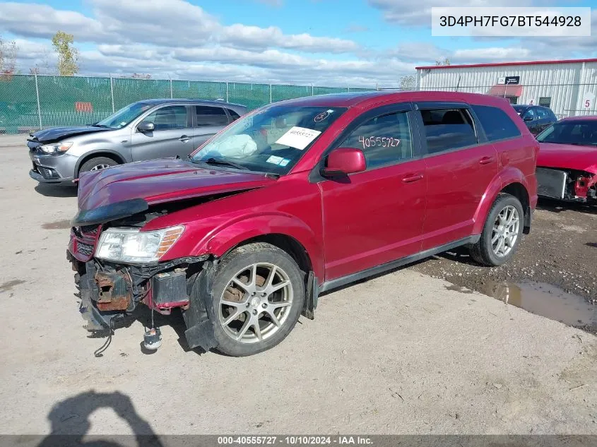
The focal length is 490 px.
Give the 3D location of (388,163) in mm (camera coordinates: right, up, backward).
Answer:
(781, 522, -4242)

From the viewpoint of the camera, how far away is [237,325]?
12.7ft

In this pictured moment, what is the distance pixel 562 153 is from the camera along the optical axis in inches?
315

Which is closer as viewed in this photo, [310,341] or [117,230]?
[117,230]

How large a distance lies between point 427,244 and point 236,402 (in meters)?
2.49

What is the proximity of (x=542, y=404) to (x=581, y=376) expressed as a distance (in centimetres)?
52

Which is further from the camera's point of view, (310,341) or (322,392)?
(310,341)

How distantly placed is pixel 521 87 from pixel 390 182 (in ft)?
96.3

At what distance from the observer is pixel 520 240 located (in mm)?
6137

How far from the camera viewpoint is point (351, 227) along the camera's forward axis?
4.00 m

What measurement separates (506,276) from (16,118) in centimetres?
2193

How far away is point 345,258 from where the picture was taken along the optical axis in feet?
13.3

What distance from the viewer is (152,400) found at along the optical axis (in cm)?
310

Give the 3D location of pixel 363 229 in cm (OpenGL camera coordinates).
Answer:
(54, -5, -408)

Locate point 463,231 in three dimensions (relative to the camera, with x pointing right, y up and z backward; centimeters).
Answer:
(169, -8, -502)

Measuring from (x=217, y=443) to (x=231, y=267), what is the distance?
3.66 feet

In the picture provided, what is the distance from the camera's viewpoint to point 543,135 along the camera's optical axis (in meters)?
9.28

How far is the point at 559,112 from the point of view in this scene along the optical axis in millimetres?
28375

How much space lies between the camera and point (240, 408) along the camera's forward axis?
303cm

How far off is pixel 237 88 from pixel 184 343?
73.8 ft

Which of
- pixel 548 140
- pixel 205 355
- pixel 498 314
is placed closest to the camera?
pixel 205 355

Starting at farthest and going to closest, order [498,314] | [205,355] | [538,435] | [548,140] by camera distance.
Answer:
[548,140], [498,314], [205,355], [538,435]
